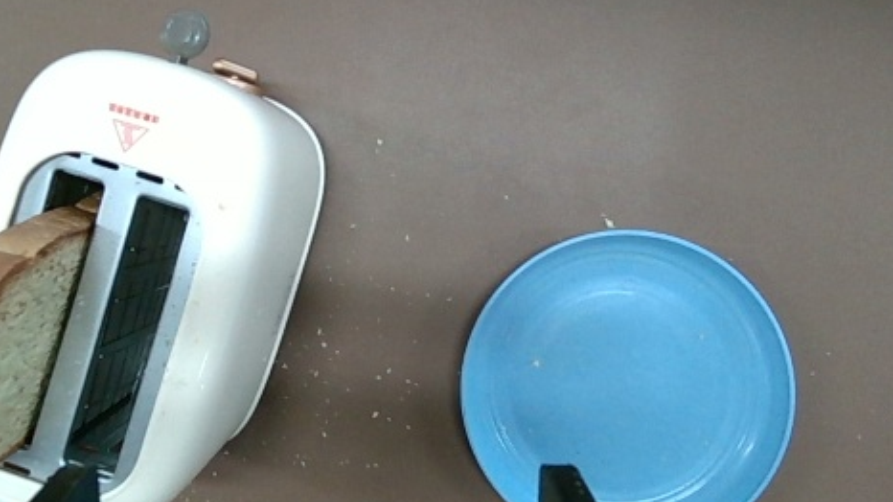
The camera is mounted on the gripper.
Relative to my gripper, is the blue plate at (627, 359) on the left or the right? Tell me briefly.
From what I can see, right.
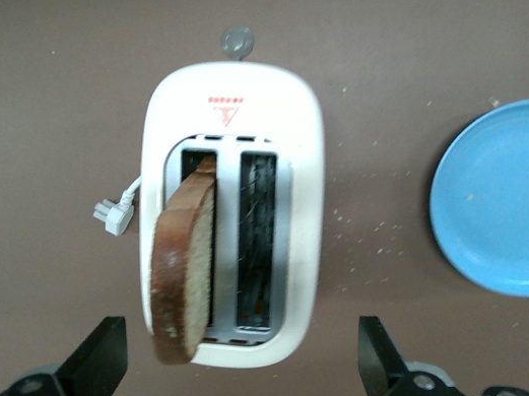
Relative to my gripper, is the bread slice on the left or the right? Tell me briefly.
From what I can see, left.
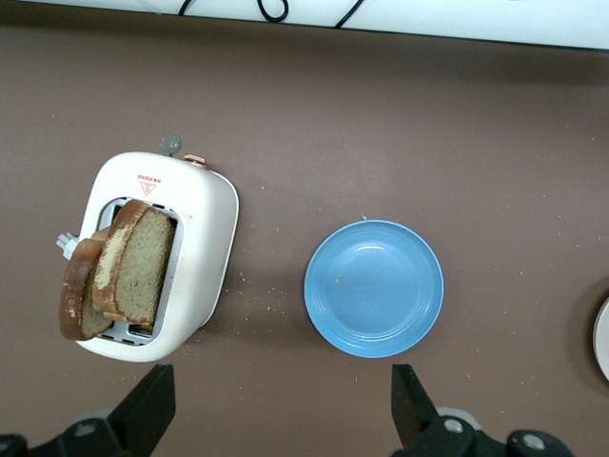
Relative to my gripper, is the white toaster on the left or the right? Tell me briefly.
From what I can see, left.
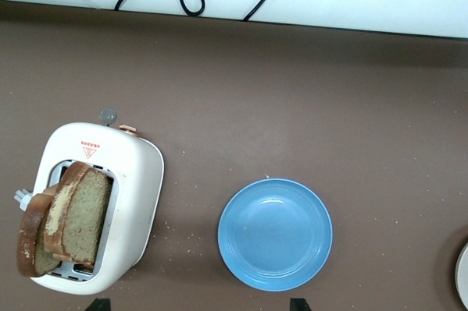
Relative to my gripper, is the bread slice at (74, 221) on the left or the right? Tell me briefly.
From what I can see, left.
